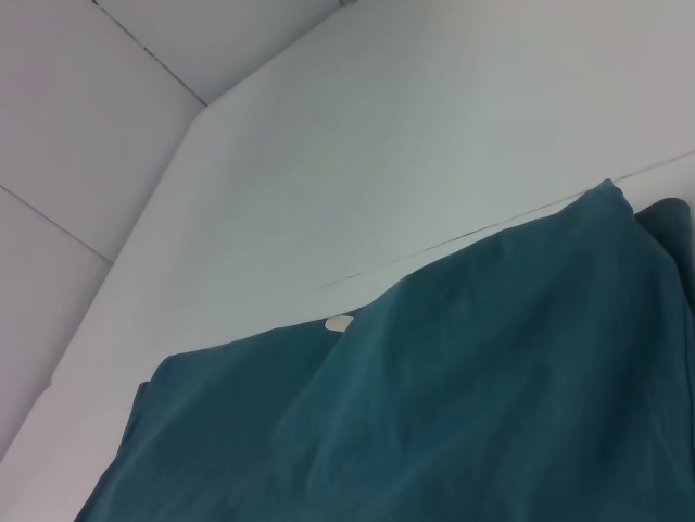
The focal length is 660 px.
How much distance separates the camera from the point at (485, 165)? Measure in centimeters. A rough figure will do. Estimated at 50 cm.
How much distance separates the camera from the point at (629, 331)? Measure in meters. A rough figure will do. Roughly 0.33 m from the viewpoint.
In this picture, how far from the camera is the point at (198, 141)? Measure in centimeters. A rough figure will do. 114 cm.
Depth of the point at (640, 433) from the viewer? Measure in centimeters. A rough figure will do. It's roughly 29 cm from the lens.
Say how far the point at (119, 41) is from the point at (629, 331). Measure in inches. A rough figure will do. They're about 43 in apart.
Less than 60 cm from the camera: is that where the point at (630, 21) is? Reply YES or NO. YES
